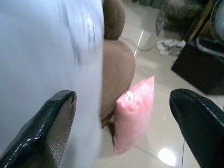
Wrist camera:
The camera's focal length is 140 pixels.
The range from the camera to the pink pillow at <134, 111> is 612 millimetres.
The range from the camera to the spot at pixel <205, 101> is 75 millimetres.
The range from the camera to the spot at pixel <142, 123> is 679 millimetres.
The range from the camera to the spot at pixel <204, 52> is 1097 millimetres.
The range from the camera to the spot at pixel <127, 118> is 613 millimetres.
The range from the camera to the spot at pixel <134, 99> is 621 millimetres.
